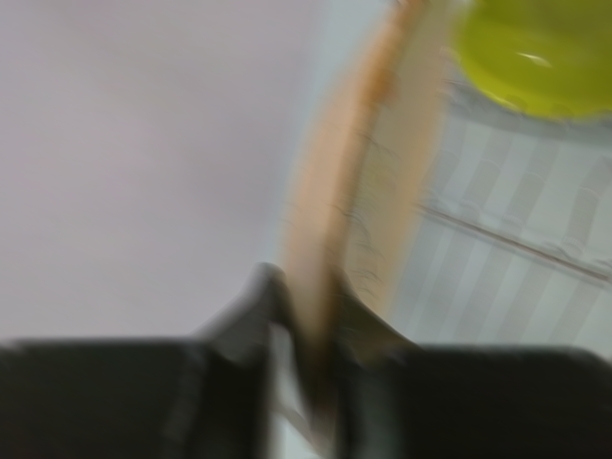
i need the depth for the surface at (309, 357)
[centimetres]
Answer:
Measured from the camera, the surface at (309, 357) is 9.6 cm away.
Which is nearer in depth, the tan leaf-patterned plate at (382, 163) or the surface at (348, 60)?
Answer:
Of the tan leaf-patterned plate at (382, 163) and the surface at (348, 60), the one in front from the camera's view is the tan leaf-patterned plate at (382, 163).
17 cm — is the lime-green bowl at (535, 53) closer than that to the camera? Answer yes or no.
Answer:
no
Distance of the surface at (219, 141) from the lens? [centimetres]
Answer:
Seen from the camera, the surface at (219, 141) lies at a depth of 41.0 cm.
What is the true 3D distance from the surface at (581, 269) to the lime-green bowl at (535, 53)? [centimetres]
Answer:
The actual distance between the surface at (581, 269) and the lime-green bowl at (535, 53) is close to 16.0 cm.
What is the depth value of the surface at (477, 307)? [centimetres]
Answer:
Relative to the camera, the surface at (477, 307) sits at a depth of 32.2 cm.
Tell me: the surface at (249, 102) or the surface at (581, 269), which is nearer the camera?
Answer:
In the comparison between the surface at (249, 102) and the surface at (581, 269), the closer to the camera is the surface at (581, 269).
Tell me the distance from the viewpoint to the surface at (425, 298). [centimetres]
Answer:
The z-distance from the camera to the surface at (425, 298) is 35.2 cm.
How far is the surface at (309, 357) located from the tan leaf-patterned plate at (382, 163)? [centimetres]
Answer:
As the crow flies, the surface at (309, 357) to the tan leaf-patterned plate at (382, 163) is 13.3 cm.
